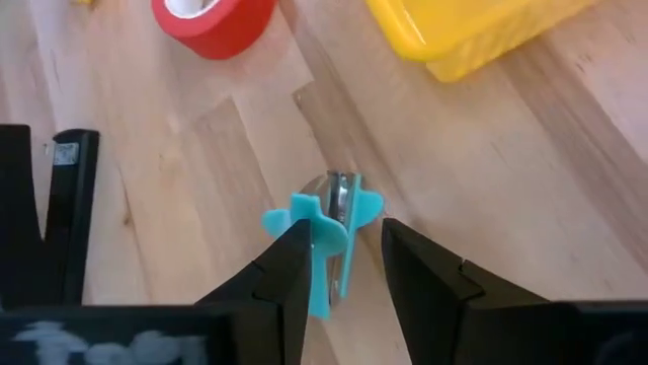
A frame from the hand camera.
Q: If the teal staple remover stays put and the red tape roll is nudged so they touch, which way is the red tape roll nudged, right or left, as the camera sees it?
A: right
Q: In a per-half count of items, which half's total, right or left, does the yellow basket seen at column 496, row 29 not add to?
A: left
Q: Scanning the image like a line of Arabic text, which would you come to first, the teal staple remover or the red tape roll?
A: the teal staple remover
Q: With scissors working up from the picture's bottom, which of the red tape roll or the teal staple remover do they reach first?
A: the teal staple remover
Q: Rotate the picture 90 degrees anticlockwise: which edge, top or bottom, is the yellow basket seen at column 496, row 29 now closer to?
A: top
